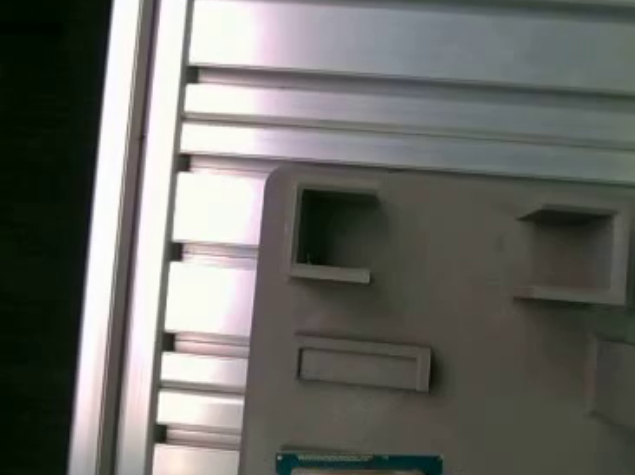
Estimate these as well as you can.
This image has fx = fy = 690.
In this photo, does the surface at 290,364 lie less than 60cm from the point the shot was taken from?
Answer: Yes
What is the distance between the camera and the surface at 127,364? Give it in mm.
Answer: Roughly 303mm.
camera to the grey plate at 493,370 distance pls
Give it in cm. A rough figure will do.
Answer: Looks like 29cm.
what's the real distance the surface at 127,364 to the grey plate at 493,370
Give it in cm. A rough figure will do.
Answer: Approximately 16cm.
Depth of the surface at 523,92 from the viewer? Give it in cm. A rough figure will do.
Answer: 30cm or so.
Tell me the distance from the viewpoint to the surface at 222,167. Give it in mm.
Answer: Roughly 308mm.
